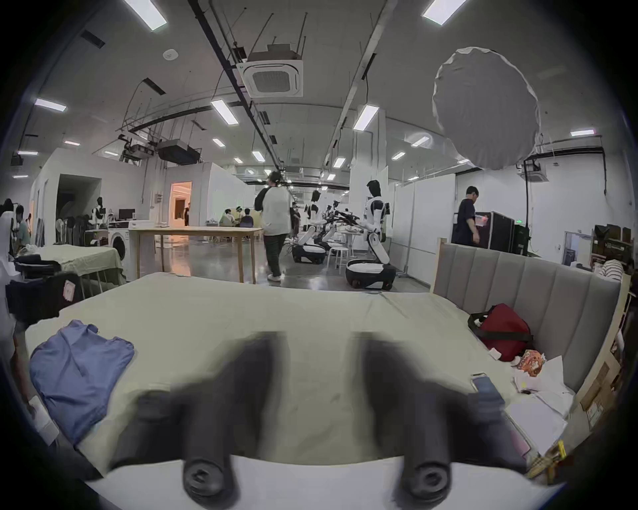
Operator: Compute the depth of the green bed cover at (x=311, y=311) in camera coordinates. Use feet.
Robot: 2.7
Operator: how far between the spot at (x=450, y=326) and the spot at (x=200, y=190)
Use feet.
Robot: 25.2
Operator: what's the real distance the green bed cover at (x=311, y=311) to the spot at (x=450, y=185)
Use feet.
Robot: 8.8
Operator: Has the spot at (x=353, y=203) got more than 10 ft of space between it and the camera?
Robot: yes
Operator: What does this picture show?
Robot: A wide-angle view from a robot over a bed with clothing and other items on it, in a large white room with people and other robots in the background.
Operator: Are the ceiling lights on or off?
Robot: They are on.
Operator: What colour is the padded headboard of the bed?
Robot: The headboard is grey.
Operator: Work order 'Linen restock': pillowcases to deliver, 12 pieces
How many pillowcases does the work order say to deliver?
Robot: 12 pieces
